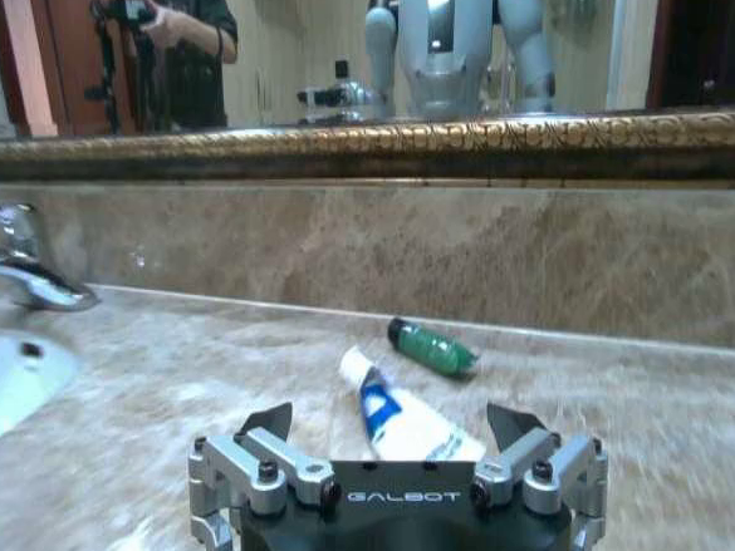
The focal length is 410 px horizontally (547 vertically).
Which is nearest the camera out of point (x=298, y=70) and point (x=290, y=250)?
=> point (x=290, y=250)
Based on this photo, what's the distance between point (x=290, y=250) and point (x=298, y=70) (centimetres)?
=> 261.6 cm
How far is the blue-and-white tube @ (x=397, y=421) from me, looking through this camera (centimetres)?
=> 32.2 cm
